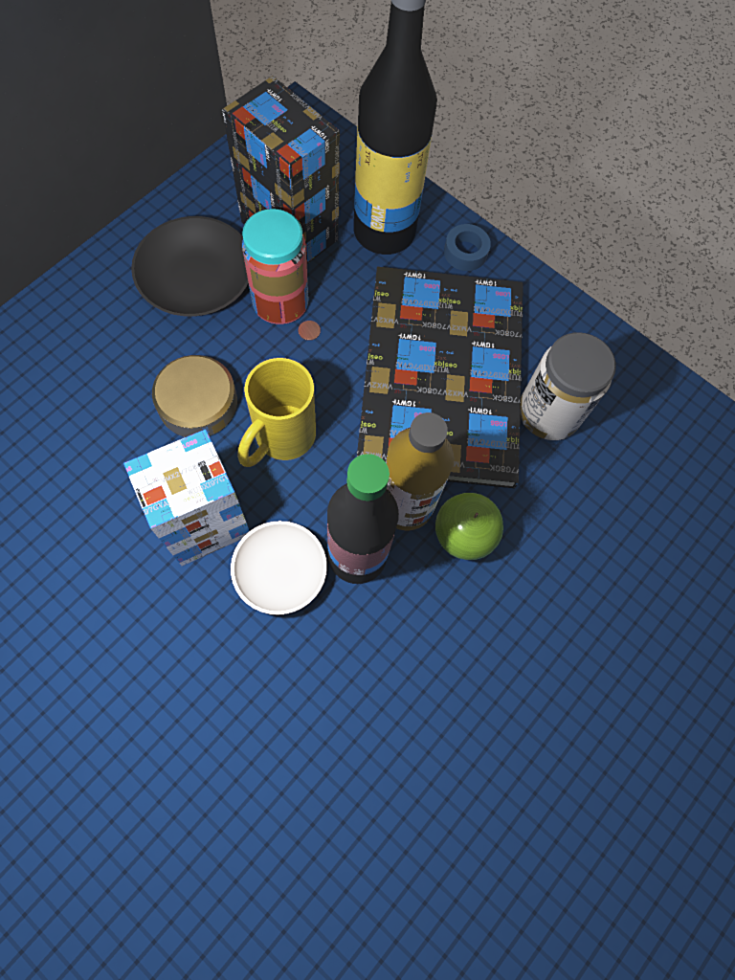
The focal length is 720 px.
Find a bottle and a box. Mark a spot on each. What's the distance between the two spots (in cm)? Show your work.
Bottle: pixel (362, 522), depth ≈ 56.2 cm
Box: pixel (188, 498), depth ≈ 60.2 cm
Difference across the image ≈ 14.8 cm
Depth difference = 60.2 − 56.2 = 4.0 cm
Total distance = √(difference across the image² + depth difference²) = √(14.8² + 4.0²) = 15.3 cm
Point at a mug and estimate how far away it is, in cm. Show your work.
Position in the image: (278, 397)
Edge pixels: (250, 412), (314, 412)
Apparent size = 314 − 250 = 64 px
Real size ≈ 6.2 cm
Depth = focal length × real size / apparent size = 720 × 6.2 / 64 = 69.8 cm
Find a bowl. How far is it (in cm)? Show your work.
Position in the image: (278, 567)
Edge pixels: (231, 567), (325, 567)
Apparent size = 325 − 231 = 94 px
Real size ≈ 9.2 cm
Depth = focal length × real size / apparent size = 720 × 9.2 / 94 = 70.5 cm
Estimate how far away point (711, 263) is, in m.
1.95
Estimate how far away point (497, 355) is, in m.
0.80
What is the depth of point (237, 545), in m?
0.70
